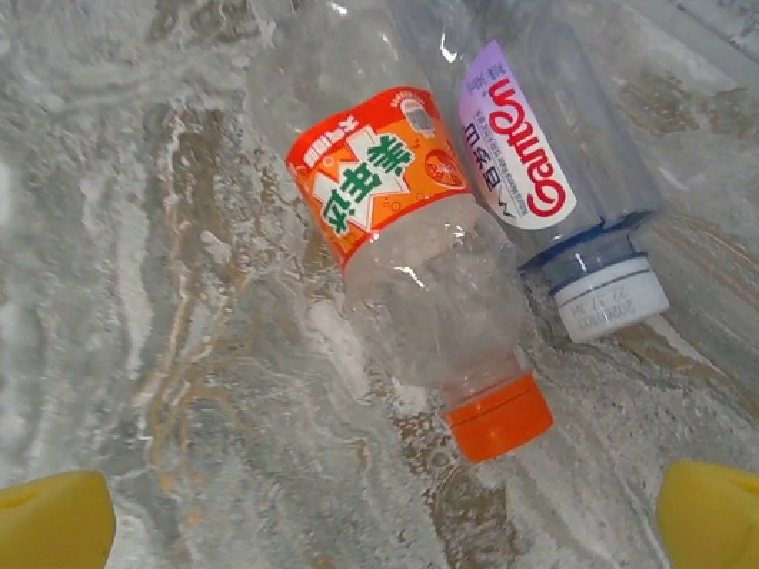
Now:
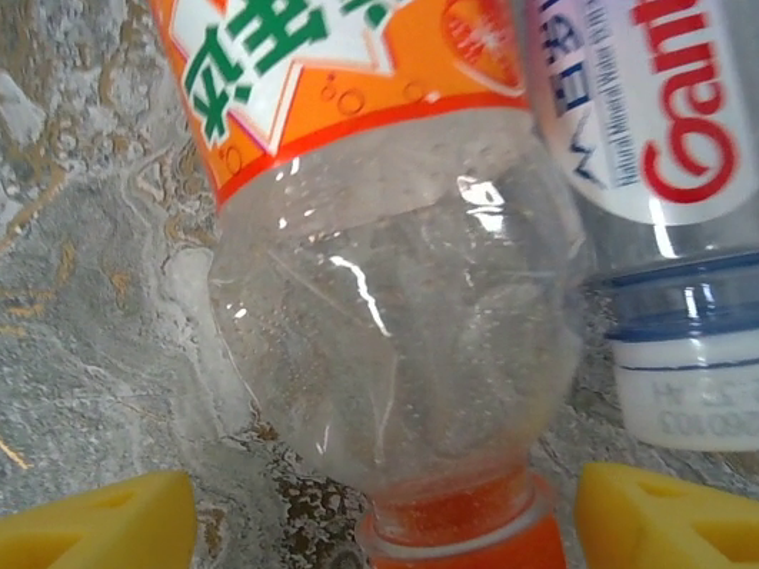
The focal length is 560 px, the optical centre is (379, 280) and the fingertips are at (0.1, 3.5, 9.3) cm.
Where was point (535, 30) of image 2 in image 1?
[471, 155]
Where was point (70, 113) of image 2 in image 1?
[243, 244]
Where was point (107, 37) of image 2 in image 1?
[255, 201]
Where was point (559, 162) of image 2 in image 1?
[495, 211]
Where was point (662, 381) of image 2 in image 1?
[574, 304]
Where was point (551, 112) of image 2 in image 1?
[487, 190]
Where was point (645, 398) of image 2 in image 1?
[570, 316]
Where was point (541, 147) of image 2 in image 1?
[480, 207]
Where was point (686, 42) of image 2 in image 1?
[532, 149]
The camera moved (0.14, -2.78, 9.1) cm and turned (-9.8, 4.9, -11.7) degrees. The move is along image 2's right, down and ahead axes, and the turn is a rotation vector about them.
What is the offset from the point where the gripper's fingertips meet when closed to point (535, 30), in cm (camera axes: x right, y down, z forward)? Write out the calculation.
In image 1: (471, 155)
Lens distortion: small
Corrected for the turn = (471, 155) rotated by (9.8, -4.9, 11.7) degrees = (460, 70)
Shift in x = 460 - 535 = -75 px
Pixels from centre = 460 - 379 = 81 px
Depth = (focal length × move right - pixels from centre × move ahead) / shift = (560 × 0.14 - 81 × 9.1) / (-75) = (78.4 - 737.1) / (-75) = -658.7 / (-75) = 8.8 cm
Right of the camera = (x - centre x) × depth / focal length = (535 - 379) × 8.8 / 560 = 2.5 cm
Down from the camera = (y - centre y) × depth / focal length = (30 - 280) × 8.8 / 560 = -3.9 cm
Offset = (right, down, depth) - fingertips = (2.5, -3.9, 8.8) - (0.1, 3.5, 9.3) = (2.4, -7.4, -0.5) cm
Would closing now pinch that exact spot? no
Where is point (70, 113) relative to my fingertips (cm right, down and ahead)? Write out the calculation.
In image 1: (243, 244)
Lens distortion: small
Corrected for the turn = (243, 244) rotated by (9.8, -4.9, 11.7) degrees = (207, 110)
Shift in x = 207 - 70 = 137 px
Pixels from centre = 207 - 379 = -172 px
Depth = (focal length × move right - pixels from centre × move ahead) / shift = (560 × 0.14 - (-172) × 9.1) / 137 = (78.4 - (-1565.2)) / 137 = 1643.6 / 137 = 12.0 cm
Right of the camera = (x - centre x) × depth / focal length = (70 - 379) × 12.0 / 560 = -6.6 cm
Down from the camera = (y - centre y) × depth / focal length = (113 - 280) × 12.0 / 560 = -3.6 cm
Offset = (right, down, depth) - fingertips = (-6.6, -3.6, 12.0) - (0.1, 3.5, 9.3) = (-6.7, -7.1, 2.7) cm
Would closing now pinch that exact spot? no
